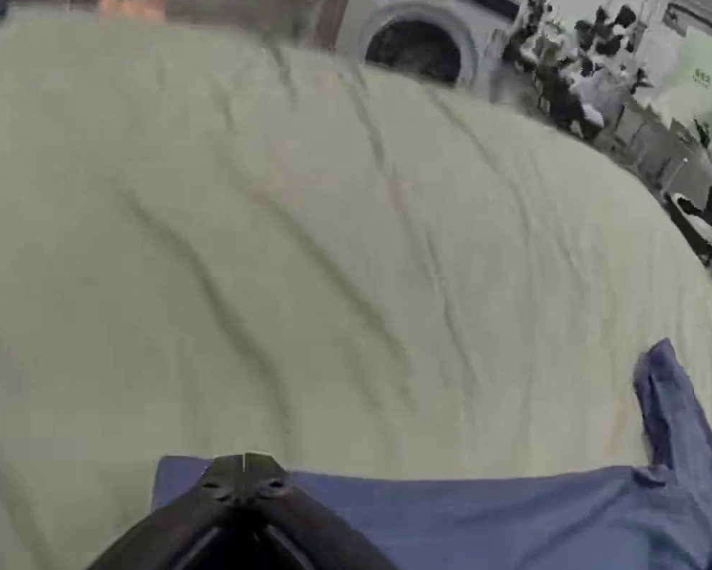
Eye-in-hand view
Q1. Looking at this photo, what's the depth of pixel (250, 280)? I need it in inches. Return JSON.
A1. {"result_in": 10.5}

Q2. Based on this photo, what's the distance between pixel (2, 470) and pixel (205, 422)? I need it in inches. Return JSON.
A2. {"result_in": 4.3}

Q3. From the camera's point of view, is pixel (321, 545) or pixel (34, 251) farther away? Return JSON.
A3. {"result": "pixel (34, 251)"}

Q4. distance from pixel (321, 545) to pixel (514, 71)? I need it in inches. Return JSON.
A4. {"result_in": 271.7}

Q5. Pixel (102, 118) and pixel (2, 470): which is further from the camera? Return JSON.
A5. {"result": "pixel (102, 118)"}

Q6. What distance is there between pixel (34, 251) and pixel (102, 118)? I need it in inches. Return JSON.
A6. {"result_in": 7.4}

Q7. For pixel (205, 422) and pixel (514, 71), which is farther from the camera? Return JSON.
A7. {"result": "pixel (514, 71)"}

